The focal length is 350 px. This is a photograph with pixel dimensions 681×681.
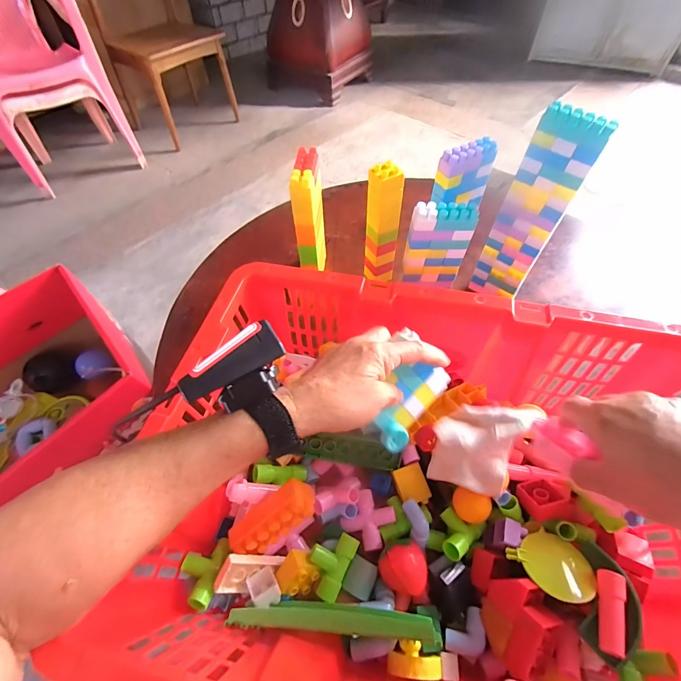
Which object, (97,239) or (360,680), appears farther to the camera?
(97,239)

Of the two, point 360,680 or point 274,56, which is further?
point 274,56

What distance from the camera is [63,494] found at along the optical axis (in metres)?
0.20

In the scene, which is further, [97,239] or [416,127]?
[416,127]

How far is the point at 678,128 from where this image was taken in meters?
1.68

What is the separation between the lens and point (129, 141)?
158.3 centimetres

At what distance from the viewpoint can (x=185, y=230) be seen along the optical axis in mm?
1488

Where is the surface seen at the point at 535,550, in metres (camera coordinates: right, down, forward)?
(0.175, 0.189, 0.316)

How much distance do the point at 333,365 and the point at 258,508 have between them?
180mm

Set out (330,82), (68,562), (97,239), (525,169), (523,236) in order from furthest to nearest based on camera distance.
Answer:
(330,82) → (97,239) → (523,236) → (525,169) → (68,562)

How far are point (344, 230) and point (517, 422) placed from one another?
1.636 feet

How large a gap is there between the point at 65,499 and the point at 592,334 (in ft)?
1.43

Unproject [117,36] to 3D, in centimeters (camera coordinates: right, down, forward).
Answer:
(-100.5, -137.0, 158.2)

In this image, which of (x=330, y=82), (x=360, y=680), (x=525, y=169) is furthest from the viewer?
(x=330, y=82)

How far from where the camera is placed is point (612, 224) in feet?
4.47

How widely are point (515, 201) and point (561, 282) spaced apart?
8.37 inches

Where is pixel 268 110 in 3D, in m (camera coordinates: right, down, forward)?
(-0.409, -1.306, 1.995)

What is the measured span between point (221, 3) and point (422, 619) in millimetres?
2924

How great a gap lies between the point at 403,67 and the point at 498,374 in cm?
256.2

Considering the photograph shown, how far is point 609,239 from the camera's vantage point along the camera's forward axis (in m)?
1.36

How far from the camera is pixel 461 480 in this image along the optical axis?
0.33 metres

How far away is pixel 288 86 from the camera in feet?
6.51

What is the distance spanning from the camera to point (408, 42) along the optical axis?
2185mm
